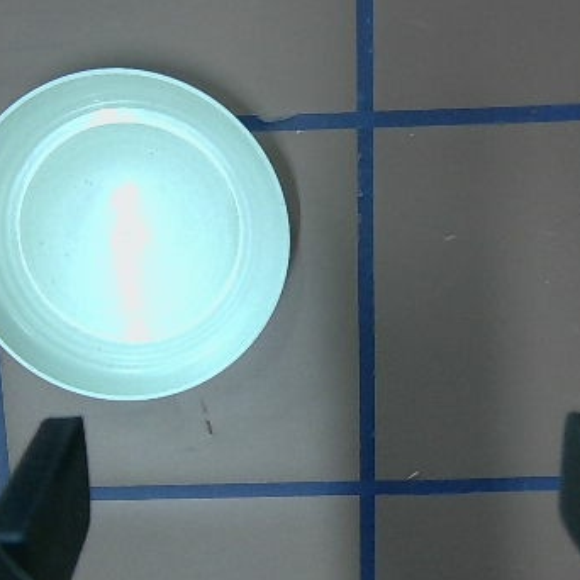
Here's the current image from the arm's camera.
Which way, and how far, should the hand shift sideways to be centered on the plate at (122, 229), in millimetres?
Answer: 106 to the left
How far does the hand need to go straight ahead to be even with the plate at (122, 229), in millimetres? Number only.
Answer: 324
